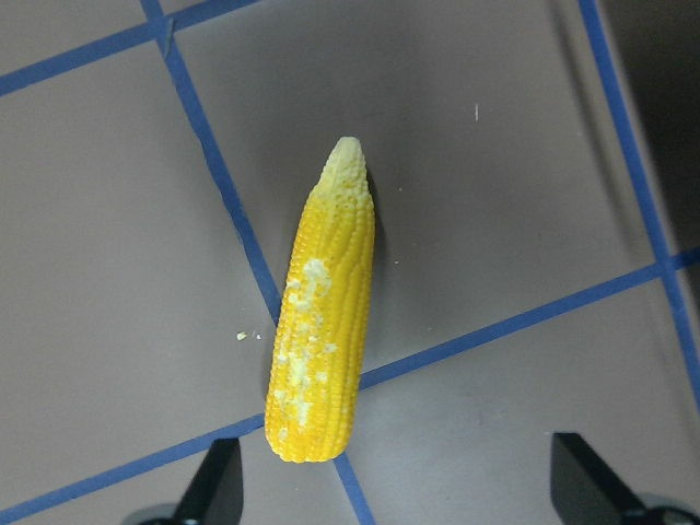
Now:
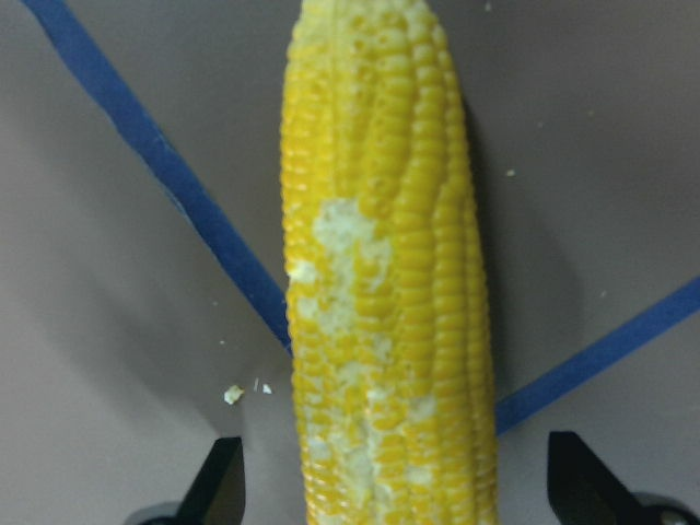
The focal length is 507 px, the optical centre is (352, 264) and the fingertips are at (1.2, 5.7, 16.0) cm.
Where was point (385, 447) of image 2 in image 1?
[310, 361]
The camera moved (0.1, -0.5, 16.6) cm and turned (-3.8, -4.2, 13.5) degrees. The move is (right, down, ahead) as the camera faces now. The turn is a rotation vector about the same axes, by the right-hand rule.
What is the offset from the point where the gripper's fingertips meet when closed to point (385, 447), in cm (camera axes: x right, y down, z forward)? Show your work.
Match in image 1: (310, 361)
Lens distortion: small
With the camera's turn undone = (310, 361) rotated by (3.8, 4.2, -13.5) degrees = (367, 329)
Shift in y = 329 - 447 = -118 px
Pixels from centre = 329 - 264 = 65 px
Depth = (focal length * move down - pixels from centre * move ahead) / shift = (507 * (-0.5) - 65 * 16.6) / (-118) = (-253.5 - 1079) / (-118) = -1332.5 / (-118) = 11.3 cm
Right of the camera = (x - centre x) * depth / focal length = (385 - 352) * 11.3 / 507 = 0.7 cm
Down from the camera = (y - centre y) * depth / focal length = (447 - 264) * 11.3 / 507 = 4.1 cm
Offset = (right, down, depth) - fingertips = (0.7, 4.1, 11.3) - (1.2, 5.7, 16.0) = (-0.5, -1.6, -4.7) cm
If I closed now, would that point be between the fingertips? no
